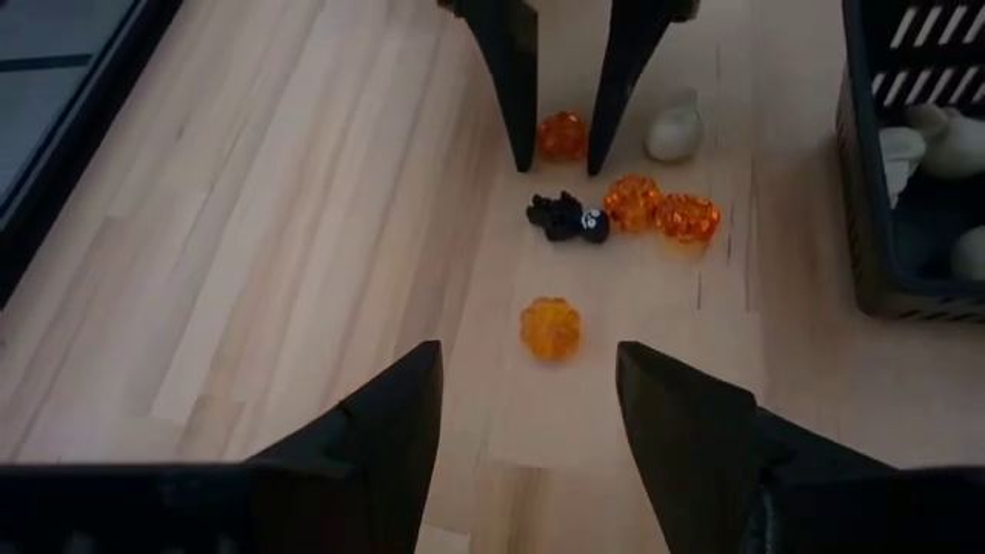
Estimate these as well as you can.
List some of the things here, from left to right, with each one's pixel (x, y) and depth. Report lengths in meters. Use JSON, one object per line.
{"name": "black spider toy", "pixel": [562, 219], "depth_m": 0.207}
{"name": "white ghost figurine", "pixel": [676, 134], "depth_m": 0.205}
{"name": "black plastic basket", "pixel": [902, 54], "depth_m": 0.175}
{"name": "white ghost figurine", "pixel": [902, 150], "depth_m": 0.172}
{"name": "white ghost figurine", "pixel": [954, 142], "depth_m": 0.169}

